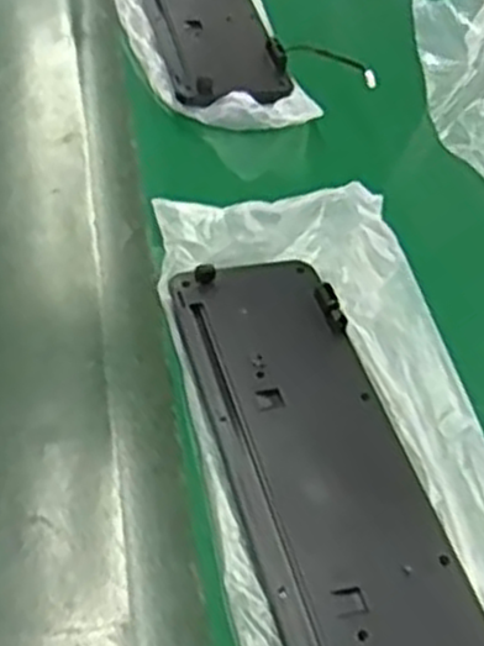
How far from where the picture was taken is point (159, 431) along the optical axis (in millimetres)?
567

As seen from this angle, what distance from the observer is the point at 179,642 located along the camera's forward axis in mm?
487

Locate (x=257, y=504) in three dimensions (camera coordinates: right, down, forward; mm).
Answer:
(8, 102, 539)

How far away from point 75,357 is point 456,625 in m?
0.272

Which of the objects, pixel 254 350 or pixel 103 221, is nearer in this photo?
pixel 254 350

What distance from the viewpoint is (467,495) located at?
1.908ft

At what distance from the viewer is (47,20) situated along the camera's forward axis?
0.841 metres

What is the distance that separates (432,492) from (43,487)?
22.8cm

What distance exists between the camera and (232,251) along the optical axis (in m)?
0.659

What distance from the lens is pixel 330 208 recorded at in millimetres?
694

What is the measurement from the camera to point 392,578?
20.30 inches

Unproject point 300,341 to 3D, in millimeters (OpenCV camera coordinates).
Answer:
(38, 11, 617)

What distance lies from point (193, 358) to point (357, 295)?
13.3 centimetres

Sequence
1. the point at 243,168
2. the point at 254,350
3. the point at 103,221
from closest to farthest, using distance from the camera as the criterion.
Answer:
1. the point at 254,350
2. the point at 103,221
3. the point at 243,168

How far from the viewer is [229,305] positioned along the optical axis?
0.633m

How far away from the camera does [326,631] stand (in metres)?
0.492

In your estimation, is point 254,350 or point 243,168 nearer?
point 254,350

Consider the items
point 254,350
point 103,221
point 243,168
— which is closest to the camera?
point 254,350

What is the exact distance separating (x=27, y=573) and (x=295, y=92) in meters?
0.459

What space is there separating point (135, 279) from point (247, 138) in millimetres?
200

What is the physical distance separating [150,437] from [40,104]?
0.334 m

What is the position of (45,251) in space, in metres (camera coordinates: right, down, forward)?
(-0.141, -0.051, 0.653)
